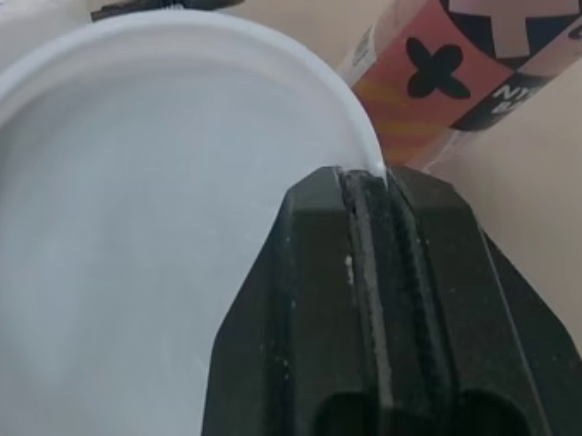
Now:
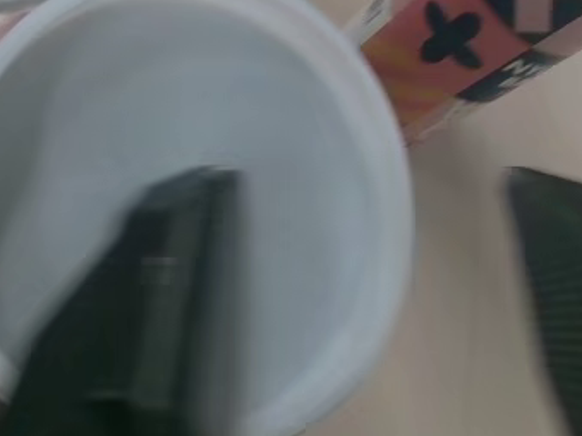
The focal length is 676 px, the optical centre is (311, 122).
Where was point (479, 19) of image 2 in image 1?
[460, 50]
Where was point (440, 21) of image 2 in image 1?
[422, 56]
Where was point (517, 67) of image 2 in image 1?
[506, 92]
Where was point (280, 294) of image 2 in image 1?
hidden
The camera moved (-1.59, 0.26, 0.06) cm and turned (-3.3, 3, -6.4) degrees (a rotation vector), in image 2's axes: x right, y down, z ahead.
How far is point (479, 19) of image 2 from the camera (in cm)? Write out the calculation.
Match in image 1: (460, 50)
Lens distortion: small
With the camera's turn undone = (460, 50) rotated by (3.3, -3, 6.4) degrees = (433, 26)
Parallax in x = 433 - 479 = -46 px
Pixels from centre = 433 - 311 = 122 px
Depth = (focal length × move right - pixels from centre × move ahead) / parallax = (676 × (-1.59) - 122 × 0.06) / (-46) = (-1074.84 - 7.32) / (-46) = -1082.16 / (-46) = 23.5 cm
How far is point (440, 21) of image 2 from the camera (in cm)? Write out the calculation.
Match in image 1: (422, 56)
Lens distortion: small
With the camera's turn undone = (422, 56) rotated by (3.3, -3, 6.4) degrees = (395, 28)
Parallax in x = 395 - 440 = -45 px
Pixels from centre = 395 - 311 = 84 px
Depth = (focal length × move right - pixels from centre × move ahead) / parallax = (676 × (-1.59) - 84 × 0.06) / (-45) = (-1074.84 - 5.04) / (-45) = -1079.88 / (-45) = 24.0 cm
